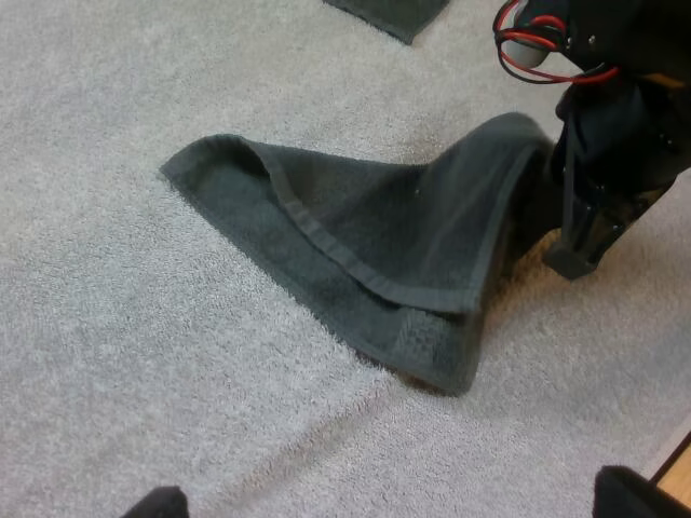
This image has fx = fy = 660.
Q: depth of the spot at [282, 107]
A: ~49.8 cm
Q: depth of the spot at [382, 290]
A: ~41.5 cm
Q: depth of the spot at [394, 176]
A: ~46.5 cm
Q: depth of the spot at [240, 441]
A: ~35.5 cm
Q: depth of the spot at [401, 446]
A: ~37.1 cm
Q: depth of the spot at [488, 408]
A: ~39.4 cm
